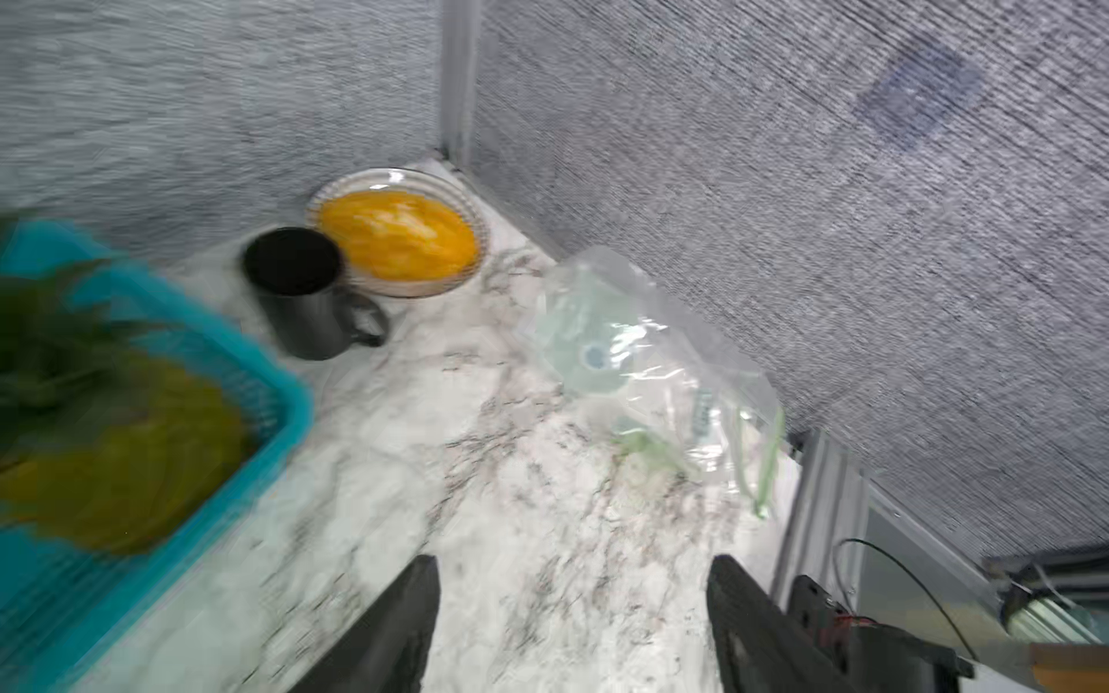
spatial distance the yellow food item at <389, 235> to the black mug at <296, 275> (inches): 4.0
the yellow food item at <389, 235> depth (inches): 16.7
